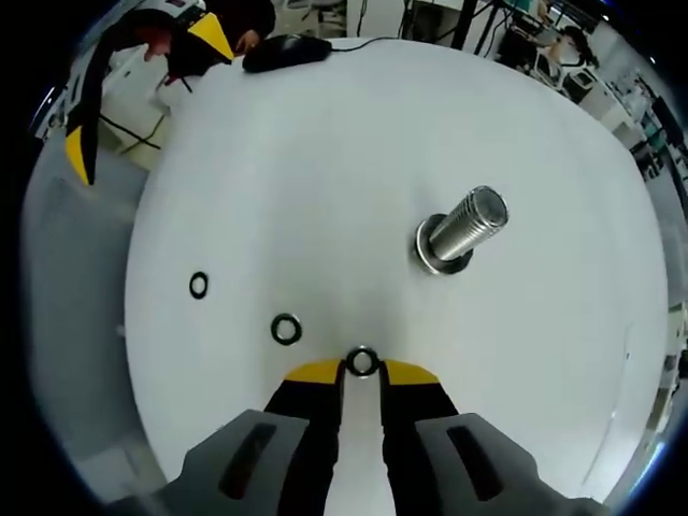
1. Which one's nearer, the steel upright bolt near [466, 228] or the point at [383, 329]?
1. the steel upright bolt near [466, 228] 2. the point at [383, 329]
1
2. Tell me the distance from the viewpoint to the small washer near [363, 362].
1. 12 cm 2. 7 cm
1
3. How far away does the point at [400, 189] sit from the point where this was shot?
1. 15 cm 2. 9 cm
1
4. Give me the range from the camera to the point at [427, 380].
1. 6 cm 2. 12 cm 3. 8 cm 4. 17 cm
3
5. In this image, which is closer: the point at [196, 267] or the point at [312, 120]?
1. the point at [312, 120] 2. the point at [196, 267]
2
6. is the camera less than 30 cm away from the point at [324, 168]
1. No 2. Yes
2
